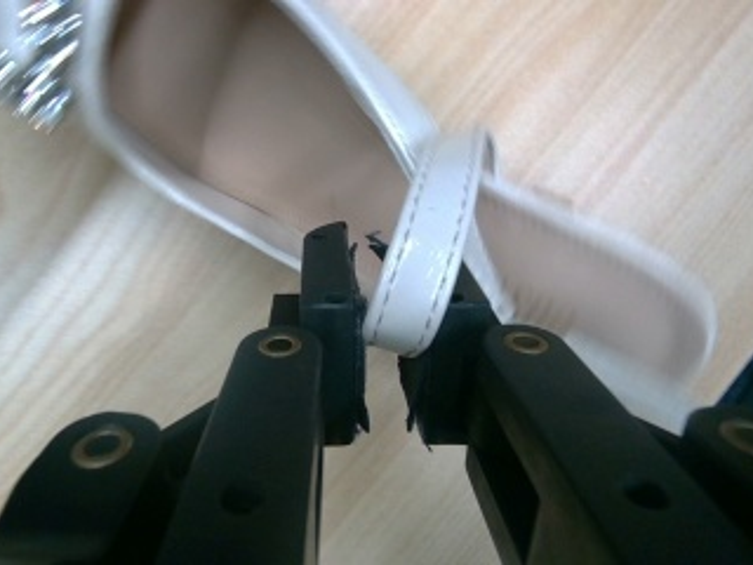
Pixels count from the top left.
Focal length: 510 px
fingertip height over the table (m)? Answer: Approx. 0.077 m
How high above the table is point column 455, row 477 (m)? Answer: Approx. 0.000 m
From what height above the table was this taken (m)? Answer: Approx. 0.184 m
